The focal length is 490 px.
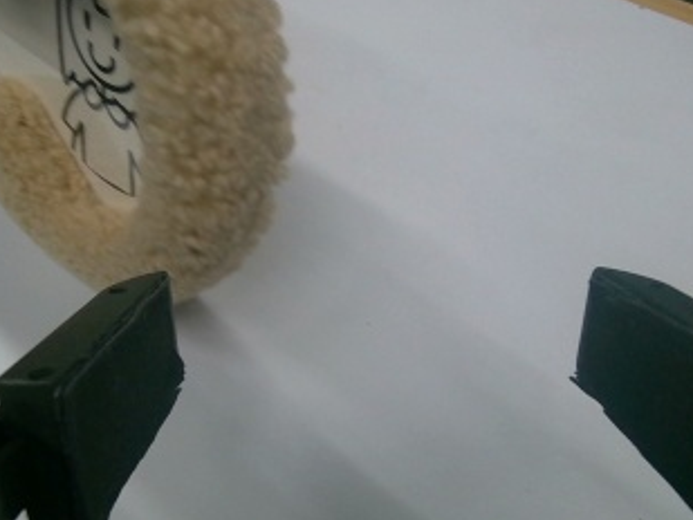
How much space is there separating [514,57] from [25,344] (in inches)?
11.72

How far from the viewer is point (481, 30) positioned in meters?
0.319

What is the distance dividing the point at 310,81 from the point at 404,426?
0.185 m

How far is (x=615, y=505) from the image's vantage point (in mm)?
148

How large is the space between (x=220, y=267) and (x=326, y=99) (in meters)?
0.153

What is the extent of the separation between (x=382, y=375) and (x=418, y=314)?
28 mm

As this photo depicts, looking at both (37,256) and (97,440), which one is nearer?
(97,440)

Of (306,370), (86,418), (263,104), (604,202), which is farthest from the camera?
(604,202)

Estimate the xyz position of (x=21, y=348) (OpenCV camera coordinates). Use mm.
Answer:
(-104, 28, 152)

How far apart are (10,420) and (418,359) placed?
0.129 metres

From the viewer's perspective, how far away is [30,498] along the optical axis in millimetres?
60

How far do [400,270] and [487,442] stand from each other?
0.069 meters

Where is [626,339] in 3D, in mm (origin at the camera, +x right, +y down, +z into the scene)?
(46, 13, 81)

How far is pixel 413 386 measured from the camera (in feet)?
0.532

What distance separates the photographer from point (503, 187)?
8.98 inches

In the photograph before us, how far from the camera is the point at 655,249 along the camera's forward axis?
0.215m

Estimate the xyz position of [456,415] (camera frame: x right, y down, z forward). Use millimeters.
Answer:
(35, 50, 158)

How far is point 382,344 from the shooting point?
170mm

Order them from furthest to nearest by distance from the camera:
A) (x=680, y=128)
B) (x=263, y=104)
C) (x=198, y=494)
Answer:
1. (x=680, y=128)
2. (x=198, y=494)
3. (x=263, y=104)

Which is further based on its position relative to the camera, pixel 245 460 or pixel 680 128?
pixel 680 128

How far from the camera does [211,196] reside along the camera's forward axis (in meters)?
0.109

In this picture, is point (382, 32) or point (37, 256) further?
point (382, 32)

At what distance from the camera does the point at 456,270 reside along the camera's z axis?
19.5cm
